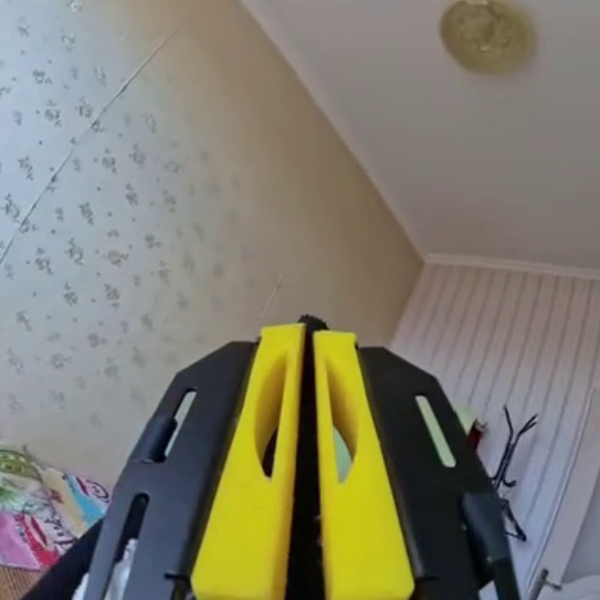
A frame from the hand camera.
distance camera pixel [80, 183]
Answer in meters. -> 1.545
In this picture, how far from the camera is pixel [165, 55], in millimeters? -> 1722
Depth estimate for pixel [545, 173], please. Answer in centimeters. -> 210.0
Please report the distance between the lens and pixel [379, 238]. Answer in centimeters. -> 294.2
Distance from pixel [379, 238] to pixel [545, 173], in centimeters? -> 119.8
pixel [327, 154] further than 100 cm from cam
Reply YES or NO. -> YES
